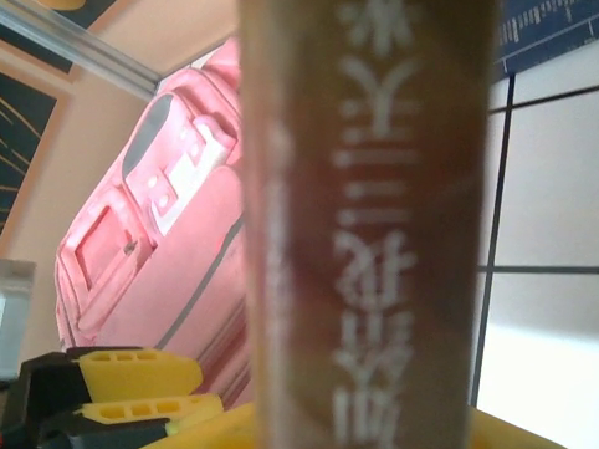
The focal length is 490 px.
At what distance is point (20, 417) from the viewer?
0.690 ft

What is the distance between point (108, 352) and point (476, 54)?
277mm

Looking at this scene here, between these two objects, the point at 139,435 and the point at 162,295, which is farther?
the point at 162,295

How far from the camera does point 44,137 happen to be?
2.500 feet

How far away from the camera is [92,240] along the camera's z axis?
1.791ft

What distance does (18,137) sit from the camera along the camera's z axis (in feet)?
2.427

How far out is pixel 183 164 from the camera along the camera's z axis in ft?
1.499

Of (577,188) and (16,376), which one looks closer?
(16,376)

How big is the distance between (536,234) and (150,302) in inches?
11.90

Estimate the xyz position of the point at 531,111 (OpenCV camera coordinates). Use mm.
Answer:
(134, -65, 273)

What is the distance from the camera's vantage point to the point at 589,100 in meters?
0.249

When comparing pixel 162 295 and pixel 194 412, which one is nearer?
pixel 194 412

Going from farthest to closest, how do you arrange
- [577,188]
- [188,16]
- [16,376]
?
[188,16]
[577,188]
[16,376]

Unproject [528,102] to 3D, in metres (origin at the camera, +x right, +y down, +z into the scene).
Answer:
(0.134, -0.071, 0.277)

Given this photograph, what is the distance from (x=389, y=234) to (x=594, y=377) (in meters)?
0.207

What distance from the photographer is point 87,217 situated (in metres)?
0.563

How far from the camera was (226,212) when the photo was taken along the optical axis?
0.385 metres

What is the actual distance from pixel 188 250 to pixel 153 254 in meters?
0.056

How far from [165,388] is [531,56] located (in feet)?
0.927

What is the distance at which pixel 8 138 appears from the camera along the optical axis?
73.2 centimetres

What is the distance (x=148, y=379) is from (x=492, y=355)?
0.605ft

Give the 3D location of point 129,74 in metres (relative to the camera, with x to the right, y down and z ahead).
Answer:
(-0.280, -0.249, 0.832)

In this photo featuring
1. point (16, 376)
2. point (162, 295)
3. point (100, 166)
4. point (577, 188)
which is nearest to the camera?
point (16, 376)
